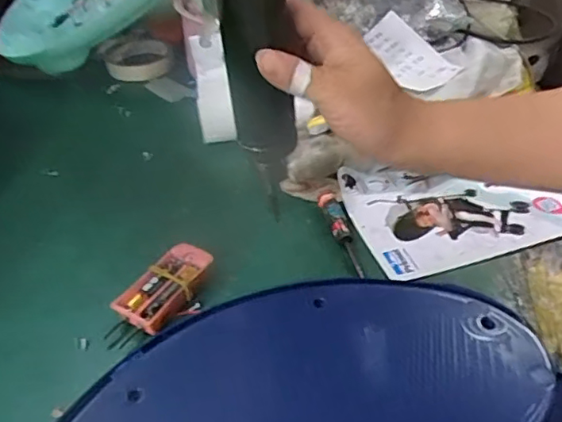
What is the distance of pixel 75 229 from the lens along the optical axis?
0.517 meters

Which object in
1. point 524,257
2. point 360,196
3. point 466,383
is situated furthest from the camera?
point 360,196

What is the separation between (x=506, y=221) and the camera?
488 mm

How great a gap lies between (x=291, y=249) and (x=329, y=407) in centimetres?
21.0

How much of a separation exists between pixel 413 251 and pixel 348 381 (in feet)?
0.655

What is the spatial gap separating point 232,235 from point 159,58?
352mm

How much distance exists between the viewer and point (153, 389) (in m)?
0.285

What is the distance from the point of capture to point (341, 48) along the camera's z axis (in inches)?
13.49

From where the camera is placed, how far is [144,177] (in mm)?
562

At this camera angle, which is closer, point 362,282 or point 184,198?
point 362,282

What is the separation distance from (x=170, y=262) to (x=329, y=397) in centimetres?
20.4

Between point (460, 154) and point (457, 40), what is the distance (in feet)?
1.233

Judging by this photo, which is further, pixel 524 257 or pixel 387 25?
pixel 387 25

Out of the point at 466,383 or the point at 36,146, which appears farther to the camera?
the point at 36,146

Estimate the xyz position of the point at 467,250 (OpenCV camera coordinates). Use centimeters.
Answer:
(15.0, 3.2, 46.5)

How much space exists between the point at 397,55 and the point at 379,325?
401mm

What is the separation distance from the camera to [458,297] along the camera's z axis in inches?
12.73

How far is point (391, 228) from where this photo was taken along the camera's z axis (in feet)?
1.610

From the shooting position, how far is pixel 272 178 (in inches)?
16.21

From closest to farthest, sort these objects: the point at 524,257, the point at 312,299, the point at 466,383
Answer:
the point at 466,383, the point at 312,299, the point at 524,257

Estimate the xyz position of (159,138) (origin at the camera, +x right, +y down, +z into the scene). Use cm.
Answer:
(-12.6, -7.5, 59.7)

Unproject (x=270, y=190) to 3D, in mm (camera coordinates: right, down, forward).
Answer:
(-8, -15, 418)

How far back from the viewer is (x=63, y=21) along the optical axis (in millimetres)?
722
